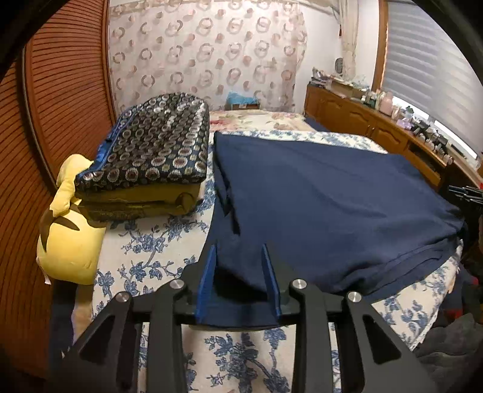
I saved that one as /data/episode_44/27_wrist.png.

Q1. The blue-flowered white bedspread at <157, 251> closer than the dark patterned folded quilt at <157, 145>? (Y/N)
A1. Y.

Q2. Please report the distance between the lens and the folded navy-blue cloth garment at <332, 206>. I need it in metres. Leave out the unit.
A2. 0.229

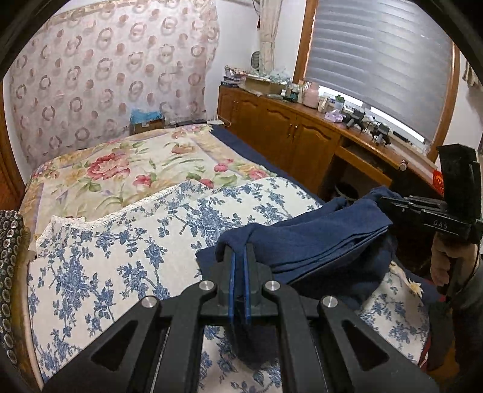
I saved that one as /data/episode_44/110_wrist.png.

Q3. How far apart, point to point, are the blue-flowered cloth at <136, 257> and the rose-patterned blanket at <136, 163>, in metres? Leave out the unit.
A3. 0.805

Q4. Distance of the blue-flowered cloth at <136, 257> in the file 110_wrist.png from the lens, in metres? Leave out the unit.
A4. 0.209

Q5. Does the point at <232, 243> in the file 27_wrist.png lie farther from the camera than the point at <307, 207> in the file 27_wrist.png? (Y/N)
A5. N.

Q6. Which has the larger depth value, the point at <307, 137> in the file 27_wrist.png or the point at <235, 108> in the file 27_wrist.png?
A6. point at <235, 108> in the file 27_wrist.png

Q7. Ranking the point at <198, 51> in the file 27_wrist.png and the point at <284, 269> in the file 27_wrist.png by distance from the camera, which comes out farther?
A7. point at <198, 51> in the file 27_wrist.png

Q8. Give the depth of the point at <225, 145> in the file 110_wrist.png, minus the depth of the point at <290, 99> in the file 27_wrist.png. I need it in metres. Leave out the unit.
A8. -0.884

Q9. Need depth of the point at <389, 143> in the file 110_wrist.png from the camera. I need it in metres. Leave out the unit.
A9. 0.942

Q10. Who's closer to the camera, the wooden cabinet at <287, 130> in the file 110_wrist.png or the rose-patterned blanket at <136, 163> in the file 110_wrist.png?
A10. rose-patterned blanket

